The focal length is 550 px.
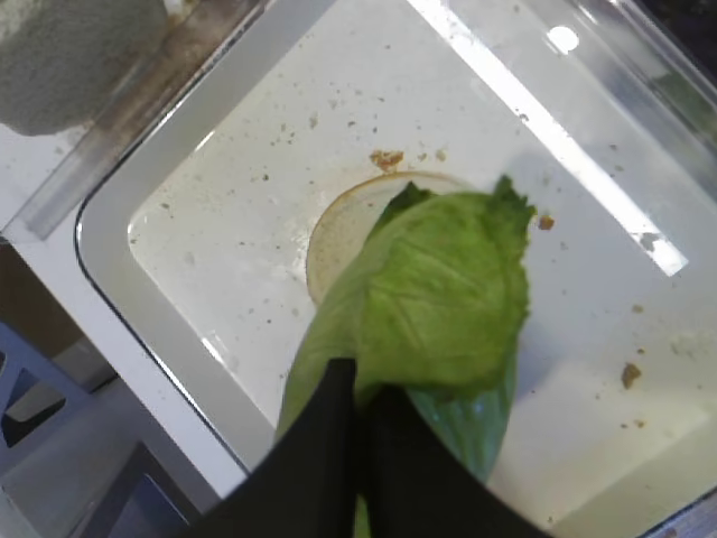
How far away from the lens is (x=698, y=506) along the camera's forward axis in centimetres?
23.0

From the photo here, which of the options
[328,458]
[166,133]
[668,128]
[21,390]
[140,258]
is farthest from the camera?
[21,390]

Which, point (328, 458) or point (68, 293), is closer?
point (328, 458)

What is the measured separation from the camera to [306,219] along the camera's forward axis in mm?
252

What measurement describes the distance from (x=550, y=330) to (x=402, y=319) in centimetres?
15.5

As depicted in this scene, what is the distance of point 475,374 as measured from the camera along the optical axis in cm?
10.3

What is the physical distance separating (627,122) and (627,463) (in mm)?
142

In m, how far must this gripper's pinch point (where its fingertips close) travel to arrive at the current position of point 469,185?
0.139

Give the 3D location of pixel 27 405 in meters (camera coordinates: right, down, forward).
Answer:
(-0.337, 0.154, 0.556)

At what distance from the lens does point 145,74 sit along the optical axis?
0.838 ft

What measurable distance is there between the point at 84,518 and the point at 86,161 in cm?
37.8

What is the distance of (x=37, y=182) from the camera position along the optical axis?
28.6 cm

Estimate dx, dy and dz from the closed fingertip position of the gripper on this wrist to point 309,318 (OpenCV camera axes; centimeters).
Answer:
(-2.4, -0.2, 13.7)

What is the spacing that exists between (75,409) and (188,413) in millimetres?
332

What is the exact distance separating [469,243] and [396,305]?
0.020m

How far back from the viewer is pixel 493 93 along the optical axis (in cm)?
23.0

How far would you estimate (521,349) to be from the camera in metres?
0.237

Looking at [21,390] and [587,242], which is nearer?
[587,242]

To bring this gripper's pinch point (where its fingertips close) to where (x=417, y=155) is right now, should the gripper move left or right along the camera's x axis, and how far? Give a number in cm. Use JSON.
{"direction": "right", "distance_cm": 2.5}

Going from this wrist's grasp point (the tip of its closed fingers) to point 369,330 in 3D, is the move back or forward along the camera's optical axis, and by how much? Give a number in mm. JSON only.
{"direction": "back", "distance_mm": 20}

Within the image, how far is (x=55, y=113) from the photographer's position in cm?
23.8

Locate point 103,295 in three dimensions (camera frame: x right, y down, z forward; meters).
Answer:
(-0.118, 0.020, 0.251)

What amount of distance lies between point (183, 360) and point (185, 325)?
0.019 m

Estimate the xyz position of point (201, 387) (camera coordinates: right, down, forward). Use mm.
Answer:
(-74, 63, 254)

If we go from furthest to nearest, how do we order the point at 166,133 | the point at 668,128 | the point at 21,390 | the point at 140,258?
1. the point at 21,390
2. the point at 140,258
3. the point at 166,133
4. the point at 668,128

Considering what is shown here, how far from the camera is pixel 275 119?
0.823 ft

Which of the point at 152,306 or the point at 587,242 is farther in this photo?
the point at 152,306
